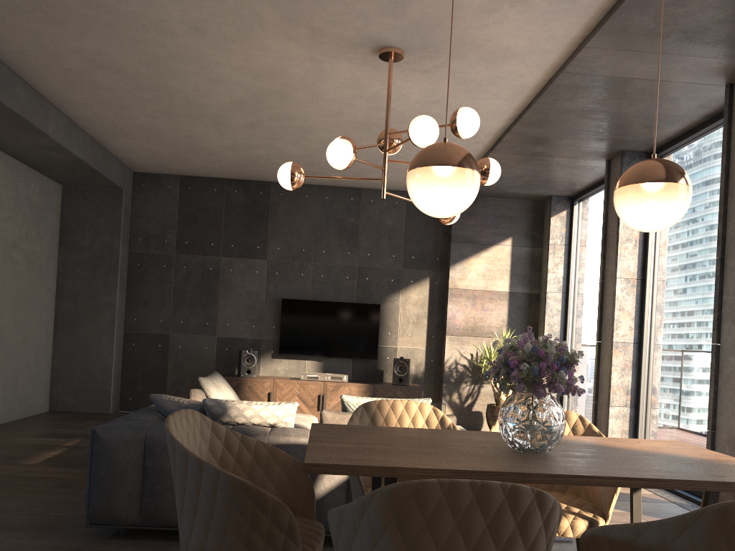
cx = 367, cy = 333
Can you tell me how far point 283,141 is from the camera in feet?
21.1

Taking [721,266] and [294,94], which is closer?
[721,266]

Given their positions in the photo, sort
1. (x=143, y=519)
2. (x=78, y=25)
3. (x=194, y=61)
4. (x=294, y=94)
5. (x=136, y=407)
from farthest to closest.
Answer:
(x=136, y=407)
(x=294, y=94)
(x=194, y=61)
(x=78, y=25)
(x=143, y=519)

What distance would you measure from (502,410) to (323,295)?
6264mm

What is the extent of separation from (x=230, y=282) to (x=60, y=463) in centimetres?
366

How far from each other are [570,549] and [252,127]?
4624 millimetres

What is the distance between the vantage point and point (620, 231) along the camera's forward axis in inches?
234

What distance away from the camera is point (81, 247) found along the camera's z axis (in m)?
7.73

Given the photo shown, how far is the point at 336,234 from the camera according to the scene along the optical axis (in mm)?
8219

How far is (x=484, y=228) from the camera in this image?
8.14 m

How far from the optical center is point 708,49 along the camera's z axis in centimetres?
392

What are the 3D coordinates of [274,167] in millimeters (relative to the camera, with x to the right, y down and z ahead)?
(-1096, -1958, 7471)

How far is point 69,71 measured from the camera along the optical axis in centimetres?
495

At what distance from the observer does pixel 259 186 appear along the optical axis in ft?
26.8

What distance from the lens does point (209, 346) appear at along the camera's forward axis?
8.11 meters

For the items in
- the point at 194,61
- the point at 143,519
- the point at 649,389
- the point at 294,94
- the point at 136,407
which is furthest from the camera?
the point at 136,407

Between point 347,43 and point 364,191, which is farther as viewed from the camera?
point 364,191

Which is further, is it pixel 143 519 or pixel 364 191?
pixel 364 191

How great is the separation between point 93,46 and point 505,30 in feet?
9.36

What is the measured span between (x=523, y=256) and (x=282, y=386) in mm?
3486

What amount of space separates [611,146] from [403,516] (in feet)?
18.1

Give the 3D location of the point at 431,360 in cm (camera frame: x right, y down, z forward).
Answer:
(84, 35, 829)

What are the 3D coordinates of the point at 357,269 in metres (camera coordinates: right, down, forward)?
(-0.13, -0.83, 8.23)
